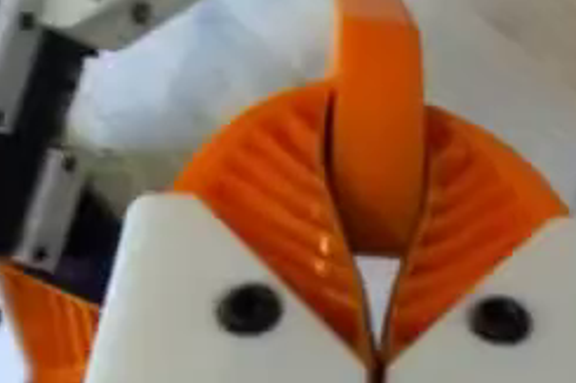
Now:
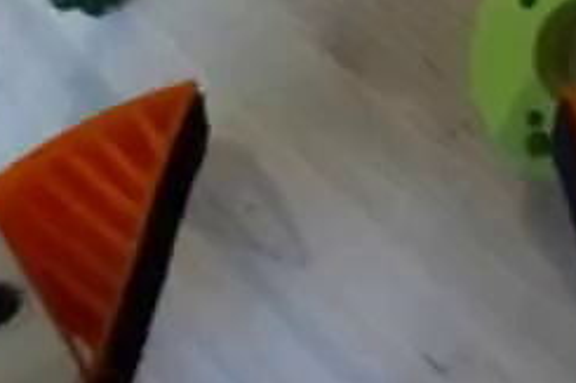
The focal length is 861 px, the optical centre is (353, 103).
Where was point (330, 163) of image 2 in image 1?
[472, 108]
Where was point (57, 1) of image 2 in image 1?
out of view
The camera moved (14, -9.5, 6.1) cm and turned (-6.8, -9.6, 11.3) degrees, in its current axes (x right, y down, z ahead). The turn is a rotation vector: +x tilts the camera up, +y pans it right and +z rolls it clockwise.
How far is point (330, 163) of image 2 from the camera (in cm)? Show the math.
Same point in image 1: (472, 108)
Lens distortion: small
With the camera's turn undone = (472, 108) rotated by (6.8, 9.6, -11.3) degrees = (613, -35)
Disparity in x = 613 - 330 = 283 px
Pixels from centre = 613 - 353 = 260 px
Depth = (focal length * move right - pixels from centre * move ahead) / disparity = (861 * 14 - 260 * 6.1) / 283 = (12054 - 1586) / 283 = 10468 / 283 = 37.0 cm
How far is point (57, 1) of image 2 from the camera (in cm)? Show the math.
Same point in image 1: out of view, so can't triangulate
Estimated depth ≈ 45.2 cm
